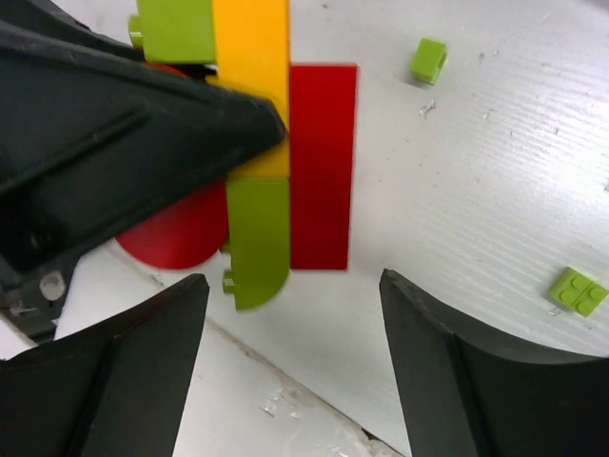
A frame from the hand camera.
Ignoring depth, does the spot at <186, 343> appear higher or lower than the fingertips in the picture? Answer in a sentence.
The spot at <186, 343> is lower in the picture.
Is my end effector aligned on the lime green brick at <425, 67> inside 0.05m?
No
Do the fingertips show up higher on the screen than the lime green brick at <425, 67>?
No.
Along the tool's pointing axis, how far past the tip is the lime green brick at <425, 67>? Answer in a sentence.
The gripper's remaining advance to be level with the lime green brick at <425, 67> is 9.9cm.
